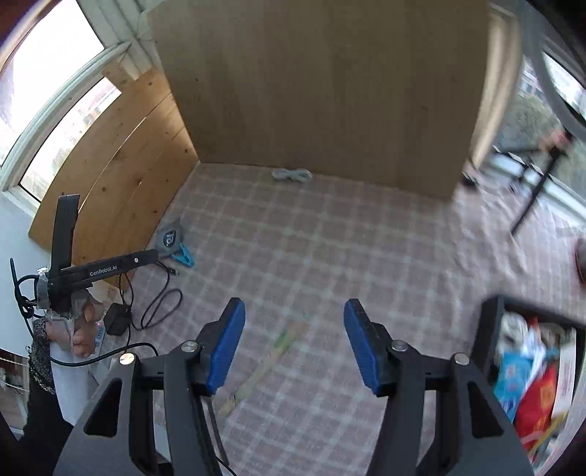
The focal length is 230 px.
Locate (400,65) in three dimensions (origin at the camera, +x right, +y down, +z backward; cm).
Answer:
(13.5, -22.6, -19.7)

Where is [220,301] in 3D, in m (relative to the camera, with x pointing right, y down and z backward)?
(-0.121, 0.096, -0.346)

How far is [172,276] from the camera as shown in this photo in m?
0.387

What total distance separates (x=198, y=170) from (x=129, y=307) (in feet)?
1.192

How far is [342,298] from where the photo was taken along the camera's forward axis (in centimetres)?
31.0

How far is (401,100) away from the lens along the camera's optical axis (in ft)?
0.783

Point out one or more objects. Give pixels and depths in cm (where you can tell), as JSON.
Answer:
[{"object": "black tray", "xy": [487, 329]}, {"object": "long paper-wrapped stick", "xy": [271, 360], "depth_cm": 28.8}, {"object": "charger", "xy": [117, 318], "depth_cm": 33.5}, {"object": "coiled white cable", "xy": [292, 175]}, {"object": "tripod", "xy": [542, 185]}]

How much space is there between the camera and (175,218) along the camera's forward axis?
17.83 inches

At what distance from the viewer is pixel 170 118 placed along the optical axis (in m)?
0.412

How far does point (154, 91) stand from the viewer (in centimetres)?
34.4

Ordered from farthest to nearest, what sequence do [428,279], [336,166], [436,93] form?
[336,166]
[428,279]
[436,93]

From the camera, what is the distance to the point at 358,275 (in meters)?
0.319

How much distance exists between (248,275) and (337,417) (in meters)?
0.258

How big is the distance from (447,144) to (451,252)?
169 millimetres

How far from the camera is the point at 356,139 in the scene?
0.322 metres

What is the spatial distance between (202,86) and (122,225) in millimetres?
330

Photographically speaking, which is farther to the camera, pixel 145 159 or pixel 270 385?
pixel 145 159

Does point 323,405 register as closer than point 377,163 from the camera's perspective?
Yes
